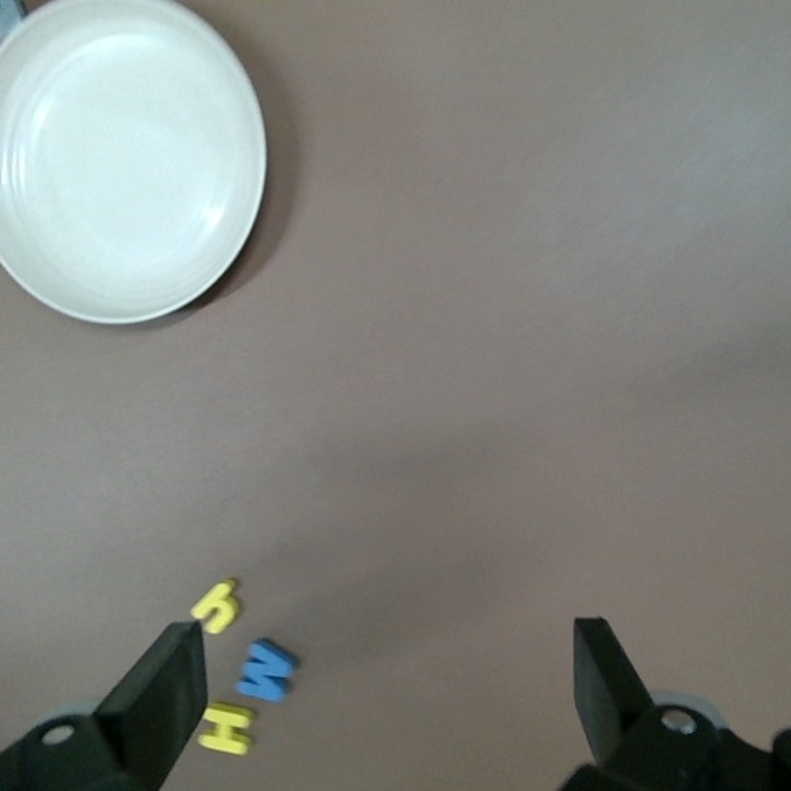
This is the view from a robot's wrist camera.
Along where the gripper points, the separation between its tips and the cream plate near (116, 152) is 0.269 meters.
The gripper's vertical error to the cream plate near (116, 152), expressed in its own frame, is 0.189 meters up.
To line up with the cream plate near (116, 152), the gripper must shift left.
